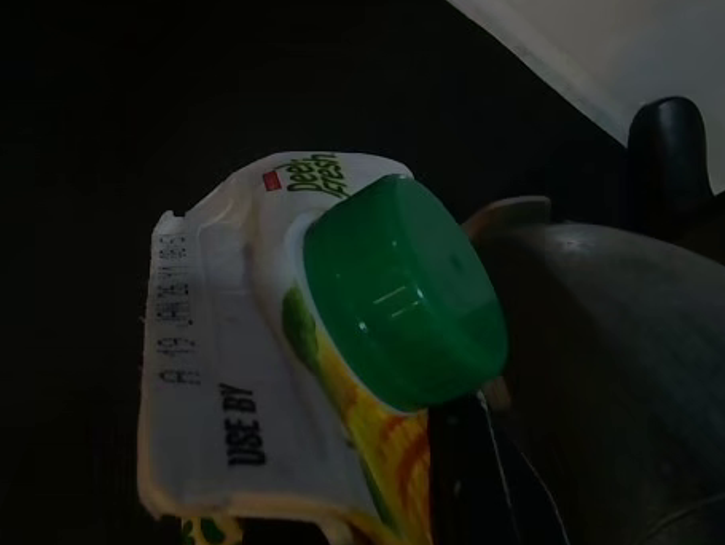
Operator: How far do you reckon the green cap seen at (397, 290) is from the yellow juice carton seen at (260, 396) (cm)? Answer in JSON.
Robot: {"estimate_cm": 1.8}
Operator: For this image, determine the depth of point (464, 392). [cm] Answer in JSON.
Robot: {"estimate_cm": 7.3}
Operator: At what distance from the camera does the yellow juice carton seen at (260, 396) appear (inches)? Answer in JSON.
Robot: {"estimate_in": 2.5}
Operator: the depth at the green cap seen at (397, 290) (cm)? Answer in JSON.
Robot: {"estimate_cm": 6.7}
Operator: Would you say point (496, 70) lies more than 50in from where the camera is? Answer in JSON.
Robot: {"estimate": false}
